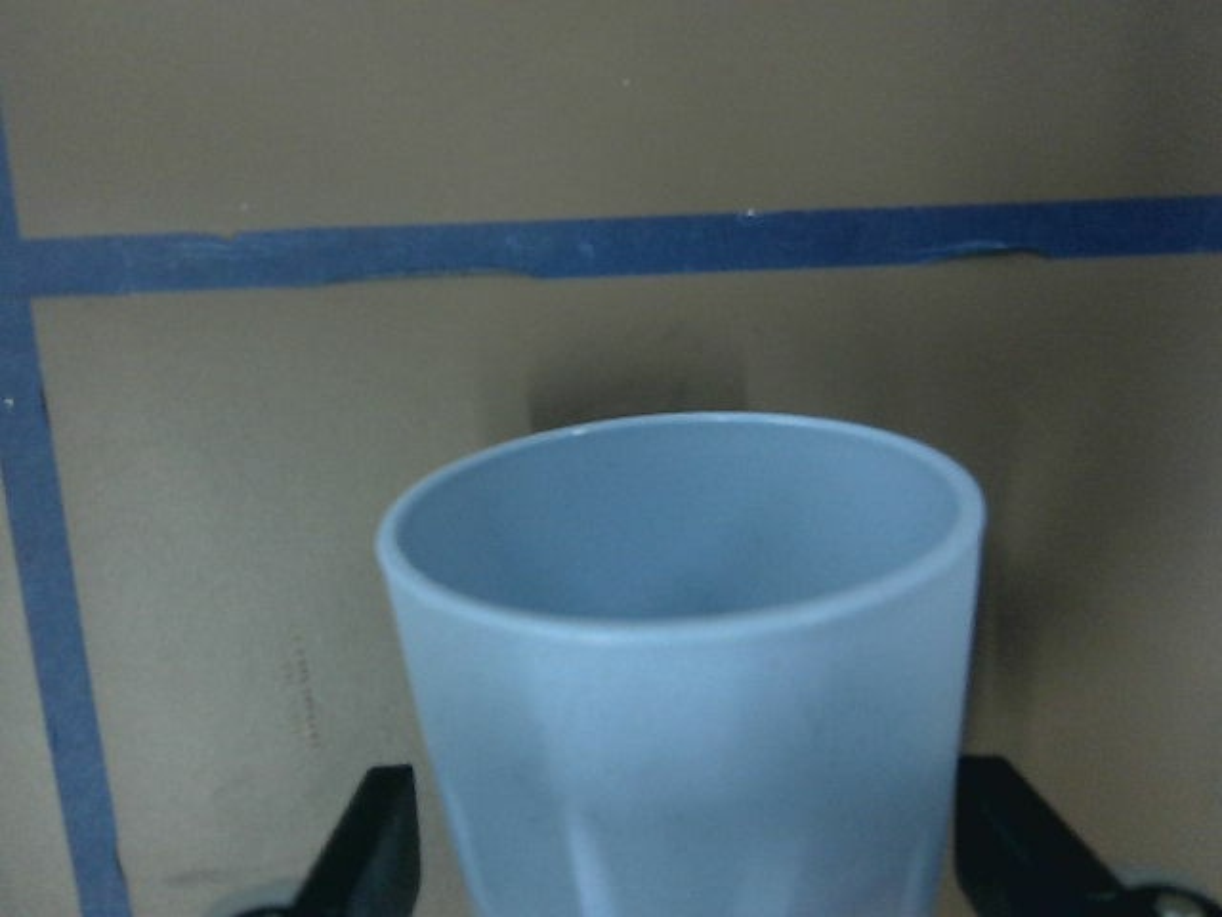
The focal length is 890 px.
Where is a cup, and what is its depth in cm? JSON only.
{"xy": [684, 629], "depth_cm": 9.1}
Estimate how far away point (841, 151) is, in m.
0.148
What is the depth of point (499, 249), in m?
0.149
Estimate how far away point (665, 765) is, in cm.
9.8
